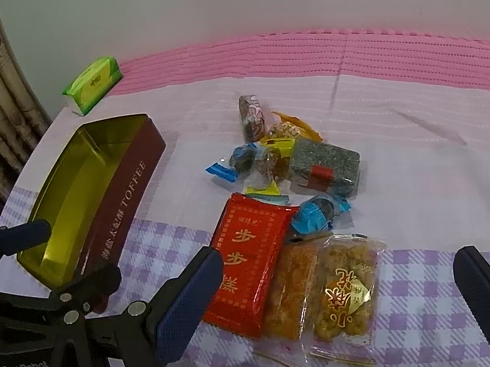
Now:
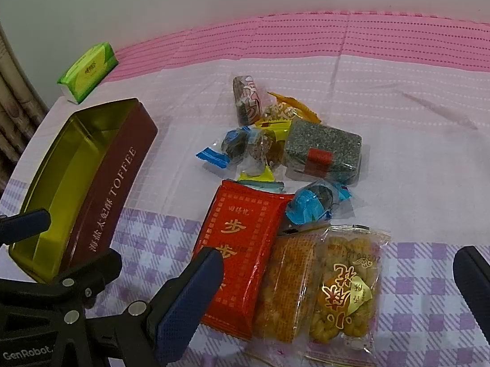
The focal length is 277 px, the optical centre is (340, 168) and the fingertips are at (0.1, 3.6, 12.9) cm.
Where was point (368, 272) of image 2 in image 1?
[366, 276]
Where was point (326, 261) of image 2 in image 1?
[328, 266]
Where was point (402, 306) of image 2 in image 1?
[398, 306]
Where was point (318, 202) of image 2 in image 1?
[320, 213]
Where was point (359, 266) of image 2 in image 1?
[358, 270]
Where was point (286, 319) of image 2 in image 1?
[293, 319]
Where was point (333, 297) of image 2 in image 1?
[335, 298]
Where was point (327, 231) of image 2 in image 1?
[329, 239]
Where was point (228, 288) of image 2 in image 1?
[239, 291]
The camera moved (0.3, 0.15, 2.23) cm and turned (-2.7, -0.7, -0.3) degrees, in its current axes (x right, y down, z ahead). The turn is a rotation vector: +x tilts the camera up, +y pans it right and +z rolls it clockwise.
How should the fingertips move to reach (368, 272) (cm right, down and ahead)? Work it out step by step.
Same point in image 1: (366, 276)
Lens distortion: too large to triangulate
Depth: about 18.0 cm
Right of the camera: about 1.9 cm
Down from the camera: about 7.2 cm
From the fingertips = (right, down, depth) - fingertips = (1.9, 7.2, 18.0) - (0.1, 3.6, 12.9) = (1.8, 3.6, 5.1) cm
Between the fingers? no
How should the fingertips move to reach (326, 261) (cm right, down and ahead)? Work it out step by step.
Same point in image 1: (328, 266)
Lens distortion: too large to triangulate
Depth: about 18.3 cm
Right of the camera: about -1.0 cm
Down from the camera: about 6.4 cm
From the fingertips = (right, down, depth) - fingertips = (-1.0, 6.4, 18.3) - (0.1, 3.6, 12.9) = (-1.1, 2.8, 5.4) cm
Between the fingers? no
